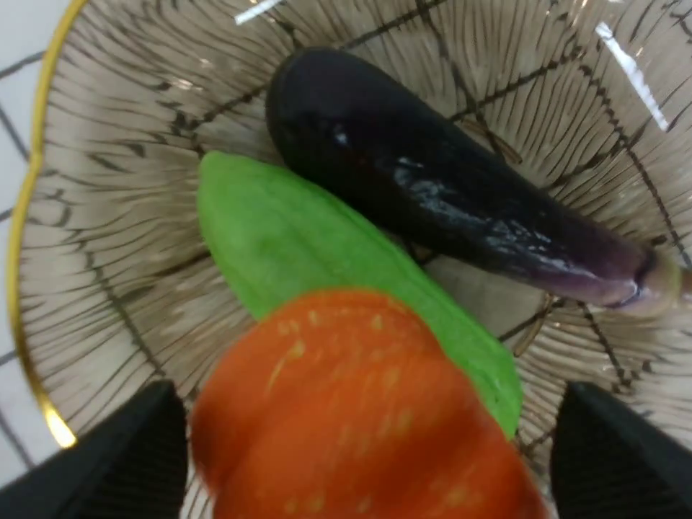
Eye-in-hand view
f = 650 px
Prompt: Roughly how far is the surface at (355, 149) from the cucumber at (269, 231) in the actual scene? No need to be exact. Not visible? Then just say "None".
Response: Around 32 mm, point to point.

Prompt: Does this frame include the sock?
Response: No

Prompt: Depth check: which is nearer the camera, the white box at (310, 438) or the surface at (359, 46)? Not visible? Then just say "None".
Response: None

Prompt: The surface at (171, 295) — depth? No need to be exact.
Response: Its depth is about 205 mm.

Prompt: Check whether the camera can see a dark purple eggplant.
Response: Yes

